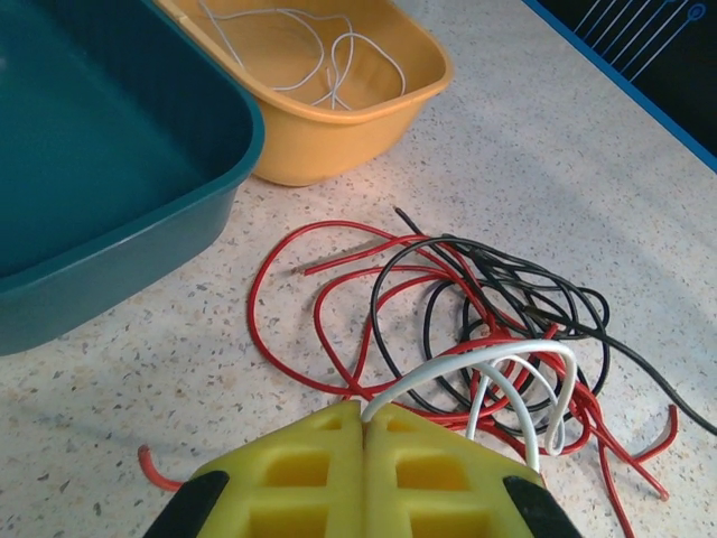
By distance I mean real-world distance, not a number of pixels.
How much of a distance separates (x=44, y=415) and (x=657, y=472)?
0.300m

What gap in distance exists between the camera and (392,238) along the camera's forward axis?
257 millimetres

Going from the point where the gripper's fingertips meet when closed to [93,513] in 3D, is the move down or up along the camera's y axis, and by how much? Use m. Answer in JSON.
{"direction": "down", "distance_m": 0.051}

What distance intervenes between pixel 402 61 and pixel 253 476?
0.310 m

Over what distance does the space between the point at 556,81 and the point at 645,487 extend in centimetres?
42.3

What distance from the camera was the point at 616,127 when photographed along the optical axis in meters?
0.478

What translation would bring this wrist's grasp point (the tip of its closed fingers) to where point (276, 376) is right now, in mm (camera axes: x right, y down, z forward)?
(-39, 15, 106)

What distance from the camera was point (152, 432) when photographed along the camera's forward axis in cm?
17.0

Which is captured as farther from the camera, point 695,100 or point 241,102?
point 695,100

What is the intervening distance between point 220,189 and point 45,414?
107 millimetres

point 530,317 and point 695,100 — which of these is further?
point 695,100

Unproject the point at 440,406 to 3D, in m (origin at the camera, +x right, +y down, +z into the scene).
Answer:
(0.041, 0.069, 0.218)

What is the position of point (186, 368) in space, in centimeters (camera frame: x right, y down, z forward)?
(-7.4, 4.3, 18.8)

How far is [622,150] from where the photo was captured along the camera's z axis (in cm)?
45.0

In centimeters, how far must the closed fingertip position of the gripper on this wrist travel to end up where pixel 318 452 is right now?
2.4

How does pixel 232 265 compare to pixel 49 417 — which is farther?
pixel 232 265

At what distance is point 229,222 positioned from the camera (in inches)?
9.31

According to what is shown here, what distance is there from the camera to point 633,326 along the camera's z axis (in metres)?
0.302

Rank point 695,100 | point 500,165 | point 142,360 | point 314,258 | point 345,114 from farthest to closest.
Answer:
point 695,100 > point 500,165 > point 314,258 > point 345,114 > point 142,360

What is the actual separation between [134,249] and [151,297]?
53 mm

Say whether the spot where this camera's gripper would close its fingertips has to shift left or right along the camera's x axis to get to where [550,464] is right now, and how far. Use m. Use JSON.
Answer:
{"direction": "right", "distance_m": 0.097}

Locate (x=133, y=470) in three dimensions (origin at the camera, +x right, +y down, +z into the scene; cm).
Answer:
(-8.4, 7.5, 16.1)

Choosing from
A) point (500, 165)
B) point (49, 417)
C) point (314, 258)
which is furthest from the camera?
point (500, 165)

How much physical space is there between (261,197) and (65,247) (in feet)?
0.331

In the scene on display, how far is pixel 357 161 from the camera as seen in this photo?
0.272m

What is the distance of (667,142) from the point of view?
50.2 cm

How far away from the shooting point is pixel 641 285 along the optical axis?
332mm
